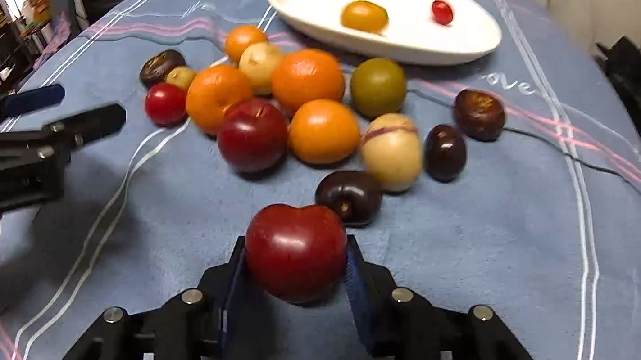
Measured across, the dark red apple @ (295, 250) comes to 4 cm.
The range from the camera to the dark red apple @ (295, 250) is 9 cm.
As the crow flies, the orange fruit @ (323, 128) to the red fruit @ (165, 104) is 11 cm.
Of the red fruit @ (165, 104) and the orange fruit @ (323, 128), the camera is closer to the orange fruit.
